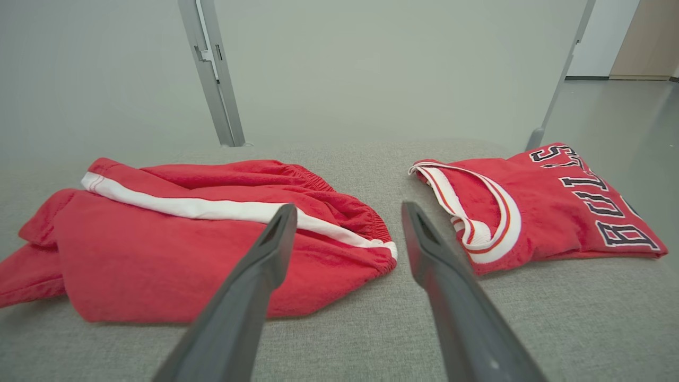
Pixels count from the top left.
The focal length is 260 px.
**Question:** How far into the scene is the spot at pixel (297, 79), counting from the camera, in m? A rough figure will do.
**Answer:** 0.69m.

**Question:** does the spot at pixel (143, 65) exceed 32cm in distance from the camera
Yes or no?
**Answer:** Yes.

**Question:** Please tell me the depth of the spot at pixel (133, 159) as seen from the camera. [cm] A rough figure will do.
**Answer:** I'd say 41cm.

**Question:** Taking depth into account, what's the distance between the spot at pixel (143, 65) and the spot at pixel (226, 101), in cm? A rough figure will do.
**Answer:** ~21cm

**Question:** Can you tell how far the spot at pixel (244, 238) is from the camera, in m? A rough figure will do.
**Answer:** I'd say 0.21m.

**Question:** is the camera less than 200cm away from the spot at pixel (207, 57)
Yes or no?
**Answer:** Yes.

